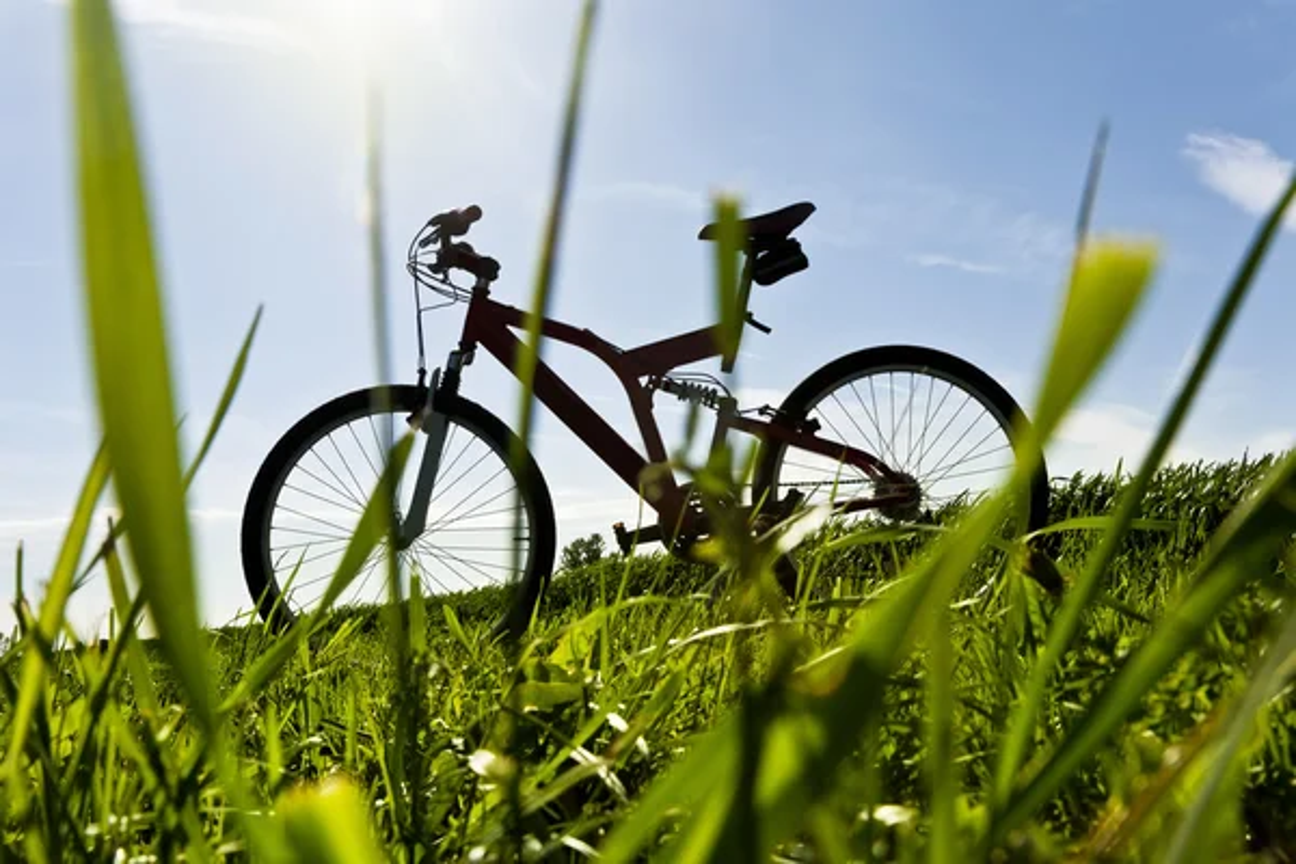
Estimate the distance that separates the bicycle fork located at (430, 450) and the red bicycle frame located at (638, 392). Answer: 1.5 ft
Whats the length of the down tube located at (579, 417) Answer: 1.9 ft
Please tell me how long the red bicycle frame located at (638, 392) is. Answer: 3.4 ft
